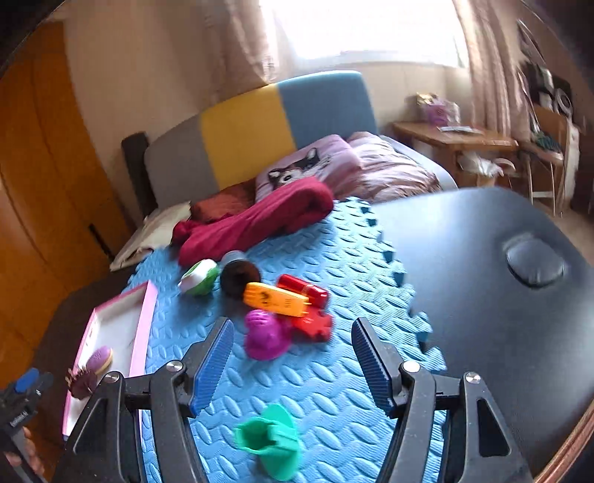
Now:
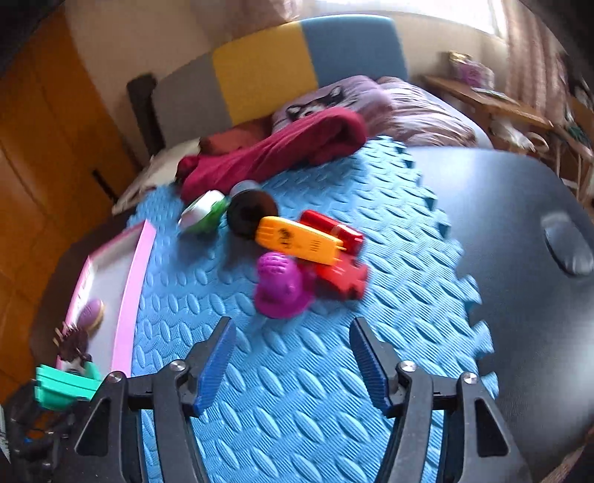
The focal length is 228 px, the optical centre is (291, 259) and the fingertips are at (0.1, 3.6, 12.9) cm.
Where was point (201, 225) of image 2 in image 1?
[198, 288]
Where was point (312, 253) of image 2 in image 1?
[286, 309]
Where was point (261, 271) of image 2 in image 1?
[248, 324]
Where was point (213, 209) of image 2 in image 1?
[208, 275]
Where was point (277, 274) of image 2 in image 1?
[260, 326]
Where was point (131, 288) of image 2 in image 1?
[139, 340]
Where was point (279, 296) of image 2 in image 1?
[263, 342]
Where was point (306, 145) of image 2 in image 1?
[282, 216]
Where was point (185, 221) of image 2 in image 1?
[185, 285]
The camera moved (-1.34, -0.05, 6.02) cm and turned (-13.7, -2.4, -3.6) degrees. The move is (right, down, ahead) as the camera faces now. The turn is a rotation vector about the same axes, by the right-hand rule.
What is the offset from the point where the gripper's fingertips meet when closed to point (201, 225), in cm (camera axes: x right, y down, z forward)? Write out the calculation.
Match in image 1: (198, 288)
Lens distortion: small
Corrected for the turn = (198, 288) rotated by (13.7, 2.4, 3.6) degrees = (209, 228)
Shift in x = 209 - 201 = 8 px, too small to triangulate
Estimated depth ~ 26.0 cm
Right of the camera ~ -11.0 cm
Down from the camera ~ -4.1 cm
Offset = (right, down, depth) - fingertips = (-11.0, -4.1, 26.0) - (0.1, 3.6, 12.9) = (-11.1, -7.7, 13.1) cm
Between the fingers? no
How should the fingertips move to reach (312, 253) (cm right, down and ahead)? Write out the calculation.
Match in image 1: (286, 309)
Lens distortion: small
Corrected for the turn = (286, 309) rotated by (13.7, 2.4, 3.6) degrees = (294, 254)
Shift in x = 294 - 312 = -18 px
Pixels from centre = 294 - 291 = 3 px
Depth = (focal length * move right - pixels from centre * move ahead) / shift = (228 * (-1.34) - 3 * 6.02) / (-18) = (-305.52 - 18.06) / (-18) = -323.58 / (-18) = 18.0 cm
Right of the camera = (x - centre x) * depth / focal length = (312 - 291) * 18.0 / 228 = 1.7 cm
Down from the camera = (y - centre y) * depth / focal length = (253 - 259) * 18.0 / 228 = -0.5 cm
Offset = (right, down, depth) - fingertips = (1.7, -0.5, 18.0) - (0.1, 3.6, 12.9) = (1.6, -4.1, 5.1) cm
Between the fingers? no
